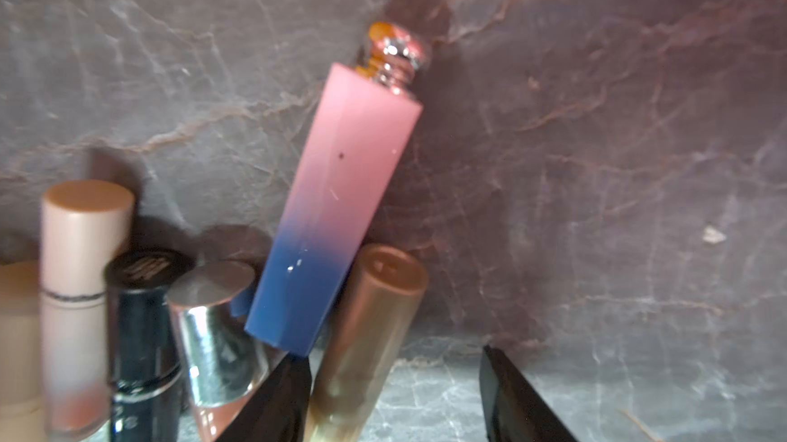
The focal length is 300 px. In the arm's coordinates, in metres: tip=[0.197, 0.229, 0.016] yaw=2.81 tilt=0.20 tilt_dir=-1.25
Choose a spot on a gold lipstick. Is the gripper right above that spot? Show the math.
Gold lipstick: at (376, 307)
Where the gripper would land: (393, 369)
Error right in the picture ≈ -0.003 m
Error up in the picture ≈ 0.028 m
Picture right, in the arm's axes = (cos(yaw), sin(yaw)) = (cos(2.81), sin(2.81)) = (-0.946, 0.326)
Picture up, in the arm's axes = (-sin(yaw), cos(yaw)) = (-0.326, -0.946)
Move = error right × picture right + error up × picture up = -0.003 × (-0.946, 0.326) + 0.028 × (-0.326, -0.946) = (-0.006, -0.027) m
New position = tip + move = (0.197, 0.229) + (-0.006, -0.027) = (0.191, 0.202) m
Distance to move = √((-0.006)² + (-0.027)²) = 0.028 m
Lined up (within 0.02 m)? 0.028 ≥ 0.02, so no
